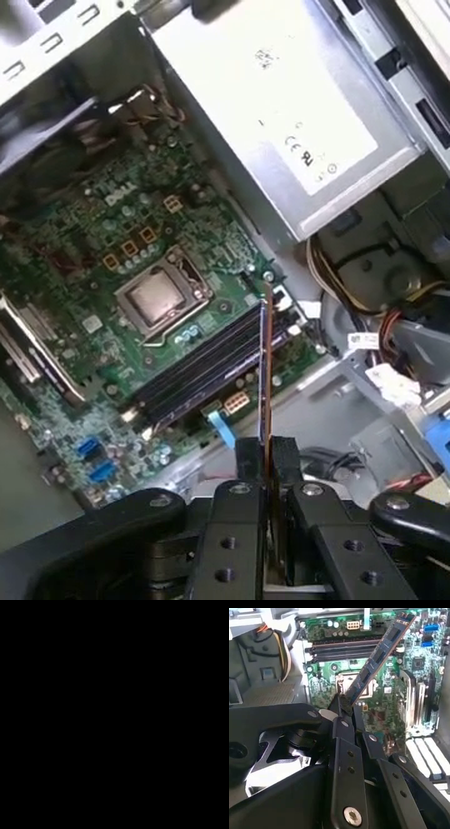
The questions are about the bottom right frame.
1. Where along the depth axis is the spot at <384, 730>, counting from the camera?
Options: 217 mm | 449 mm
449 mm
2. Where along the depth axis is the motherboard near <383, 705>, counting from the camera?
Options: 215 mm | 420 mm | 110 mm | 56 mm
420 mm
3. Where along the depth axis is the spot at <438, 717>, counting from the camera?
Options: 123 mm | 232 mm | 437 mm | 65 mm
437 mm
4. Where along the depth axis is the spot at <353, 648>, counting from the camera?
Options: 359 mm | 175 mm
359 mm
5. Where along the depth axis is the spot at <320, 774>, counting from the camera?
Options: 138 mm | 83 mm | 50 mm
83 mm
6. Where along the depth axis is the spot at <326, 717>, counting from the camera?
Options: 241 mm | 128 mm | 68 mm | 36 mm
128 mm
